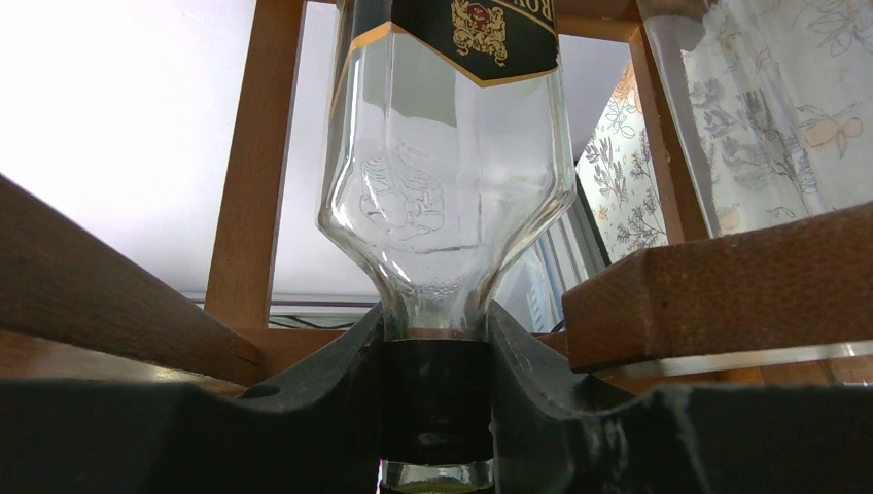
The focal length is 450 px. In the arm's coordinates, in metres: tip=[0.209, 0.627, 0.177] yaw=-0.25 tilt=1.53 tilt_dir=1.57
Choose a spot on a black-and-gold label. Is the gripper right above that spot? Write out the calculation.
Black-and-gold label: pixel (492, 36)
Going straight down, the gripper lands at: (847, 327)
Offset right in the image: about 0.067 m, ignoring height (the point only appears left of the landing spot because of the viewpoint)
Offset up in the image: about 0.048 m
Image right, in the arm's axes = (cos(yaw), sin(yaw)) = (cos(-0.25), sin(-0.25)) = (0.969, -0.247)
Image up, in the arm's axes = (-sin(yaw), cos(yaw)) = (0.247, 0.969)
Move = offset right * image right + offset up * image up = 0.067 * (0.969, -0.247) + 0.048 * (0.247, 0.969) = (0.077, 0.030) m
New position = tip + move = (0.209, 0.627) + (0.077, 0.030) = (0.286, 0.657) m
Distance to move = sqrt(0.077^2 + 0.030^2) = 0.083 m
Lined up (within 0.02 m)? 0.083 >= 0.02, so no
